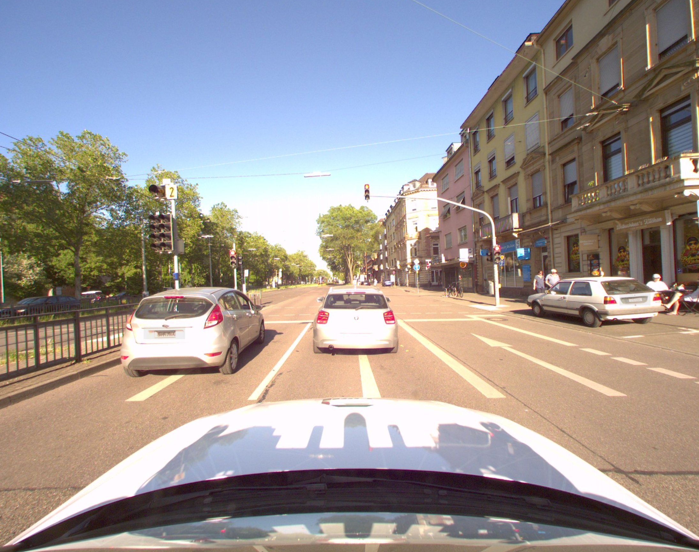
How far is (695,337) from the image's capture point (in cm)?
722

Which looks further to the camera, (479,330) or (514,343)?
(479,330)

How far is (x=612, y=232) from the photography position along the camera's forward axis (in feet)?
44.8

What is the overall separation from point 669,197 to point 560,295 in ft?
17.0

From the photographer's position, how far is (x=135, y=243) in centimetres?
3862

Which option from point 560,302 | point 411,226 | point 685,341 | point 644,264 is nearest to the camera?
point 685,341

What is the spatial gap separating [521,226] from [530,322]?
1102 cm

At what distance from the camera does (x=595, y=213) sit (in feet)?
44.9

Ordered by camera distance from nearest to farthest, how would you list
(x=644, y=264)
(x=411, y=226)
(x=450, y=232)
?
(x=644, y=264) < (x=450, y=232) < (x=411, y=226)

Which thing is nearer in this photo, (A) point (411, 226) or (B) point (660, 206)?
(B) point (660, 206)

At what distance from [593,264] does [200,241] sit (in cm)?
5240

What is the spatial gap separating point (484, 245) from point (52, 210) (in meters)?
38.5

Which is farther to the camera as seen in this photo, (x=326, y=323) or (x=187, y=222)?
(x=187, y=222)

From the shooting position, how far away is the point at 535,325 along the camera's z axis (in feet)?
32.2

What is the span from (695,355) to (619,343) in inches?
47.6

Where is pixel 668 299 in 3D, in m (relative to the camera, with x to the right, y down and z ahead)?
(10.59, 0.77, 10.51)

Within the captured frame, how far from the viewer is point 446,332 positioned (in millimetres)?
8764

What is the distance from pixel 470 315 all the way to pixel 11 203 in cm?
3309

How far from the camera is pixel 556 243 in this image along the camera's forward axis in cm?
1674

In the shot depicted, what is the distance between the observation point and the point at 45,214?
92.3 feet

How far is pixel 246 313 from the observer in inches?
245

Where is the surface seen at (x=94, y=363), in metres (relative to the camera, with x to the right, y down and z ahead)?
(-4.41, 1.51, 5.24)

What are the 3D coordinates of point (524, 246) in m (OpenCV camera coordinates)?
(10.92, -1.81, 19.66)
